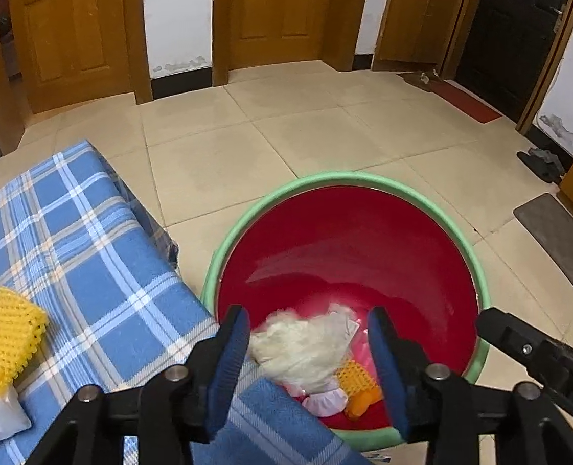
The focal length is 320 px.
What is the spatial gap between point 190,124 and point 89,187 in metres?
1.229

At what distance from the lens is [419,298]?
34.5cm

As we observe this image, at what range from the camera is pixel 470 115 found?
1.740 meters

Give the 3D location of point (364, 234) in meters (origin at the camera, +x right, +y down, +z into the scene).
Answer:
(0.089, 0.002, 0.351)

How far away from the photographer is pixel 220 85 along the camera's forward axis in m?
1.672

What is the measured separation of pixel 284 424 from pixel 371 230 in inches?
9.53

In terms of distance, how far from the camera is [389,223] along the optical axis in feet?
1.064

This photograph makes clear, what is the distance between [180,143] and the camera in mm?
1266

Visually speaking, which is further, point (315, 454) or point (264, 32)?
point (264, 32)

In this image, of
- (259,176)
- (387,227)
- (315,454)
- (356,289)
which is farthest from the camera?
(259,176)

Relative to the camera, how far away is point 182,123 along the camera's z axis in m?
1.377

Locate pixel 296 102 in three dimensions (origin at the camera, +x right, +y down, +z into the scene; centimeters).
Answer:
(4.3, -68.7, 156.7)

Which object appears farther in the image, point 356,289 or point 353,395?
point 356,289

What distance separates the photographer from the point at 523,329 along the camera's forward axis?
0.404 ft

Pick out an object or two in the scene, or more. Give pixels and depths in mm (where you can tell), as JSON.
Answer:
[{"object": "yellow foam net", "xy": [2, 339]}, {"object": "red bin", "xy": [347, 252], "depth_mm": 382}, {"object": "blue checked cloth", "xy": [76, 242], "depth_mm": 220}, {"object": "pale fluffy wad", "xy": [301, 349]}, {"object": "pink-white scrap", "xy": [329, 403], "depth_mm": 364}]

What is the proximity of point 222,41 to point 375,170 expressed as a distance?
3.663 ft

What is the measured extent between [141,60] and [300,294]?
1552 mm

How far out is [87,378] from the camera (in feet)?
0.501
